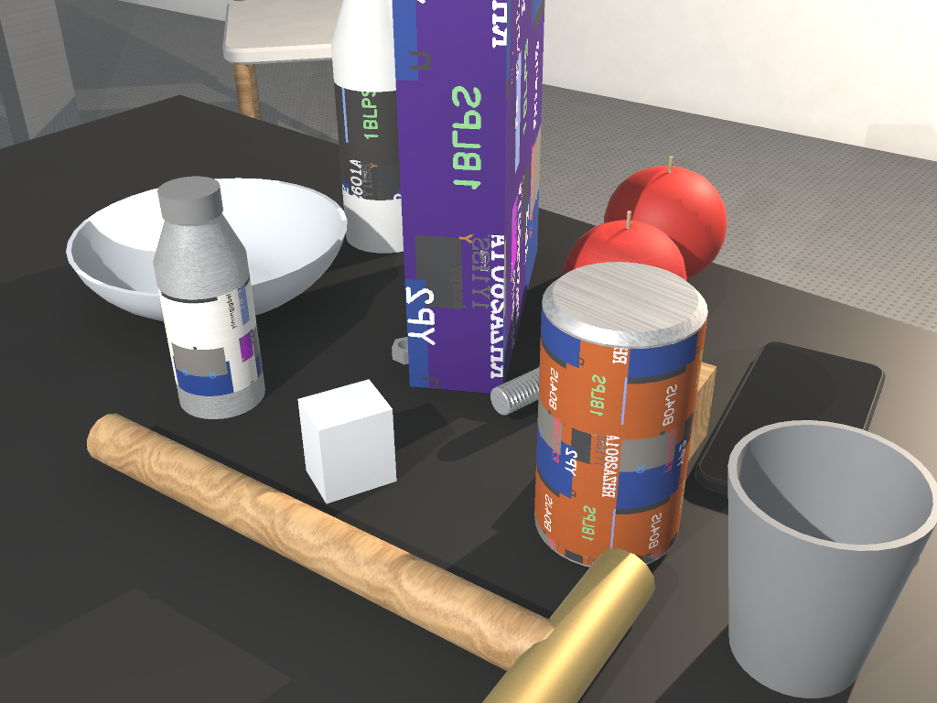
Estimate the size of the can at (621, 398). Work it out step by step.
Physical span ≈ 12.1 cm
Opposite edges: (616, 548), (626, 263)
Apparent span = √((626 - 616)² + (548 - 263)²) = 285 px
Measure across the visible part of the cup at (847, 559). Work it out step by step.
Physical span ≈ 6.5 cm
Opposite edges: (728, 559), (918, 559)
Apparent span = 918 - 728 = 190 px
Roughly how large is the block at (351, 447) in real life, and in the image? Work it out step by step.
Physical span ≈ 5.1 cm
Opposite edges: (335, 389), (363, 490)
Apparent span = √((363 - 335)² + (490 - 389)²) = 105 px
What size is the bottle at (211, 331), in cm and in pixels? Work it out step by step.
Physical span ≈ 12.9 cm
Opposite edges: (186, 176), (226, 418)
Apparent span = √((226 - 186)² + (418 - 176)²) = 245 px
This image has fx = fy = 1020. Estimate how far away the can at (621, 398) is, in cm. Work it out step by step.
Depth = focal length × physical span / apparent span = 1020 × 12.1 / 285 = 43.3 cm
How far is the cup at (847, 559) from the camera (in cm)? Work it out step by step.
Depth = focal length × physical span / apparent span = 1020 × 6.5 / 190 = 34.9 cm
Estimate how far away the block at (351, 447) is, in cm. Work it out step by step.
Depth = focal length × physical span / apparent span = 1020 × 5.1 / 105 = 49.5 cm
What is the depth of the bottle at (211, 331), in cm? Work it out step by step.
Depth = focal length × physical span / apparent span = 1020 × 12.9 / 245 = 53.7 cm
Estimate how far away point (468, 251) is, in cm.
52.0
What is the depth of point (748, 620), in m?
0.382
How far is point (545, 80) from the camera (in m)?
3.178
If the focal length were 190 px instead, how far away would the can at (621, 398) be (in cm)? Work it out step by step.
Depth = focal length × physical span / apparent span = 190 × 12.1 / 285 = 8.1 cm
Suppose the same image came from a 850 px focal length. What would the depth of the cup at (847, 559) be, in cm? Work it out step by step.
Depth = focal length × physical span / apparent span = 850 × 6.5 / 190 = 29.1 cm
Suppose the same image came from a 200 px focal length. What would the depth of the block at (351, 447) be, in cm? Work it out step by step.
Depth = focal length × physical span / apparent span = 200 × 5.1 / 105 = 9.7 cm
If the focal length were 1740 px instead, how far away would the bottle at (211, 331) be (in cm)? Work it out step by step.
Depth = focal length × physical span / apparent span = 1740 × 12.9 / 245 = 91.6 cm
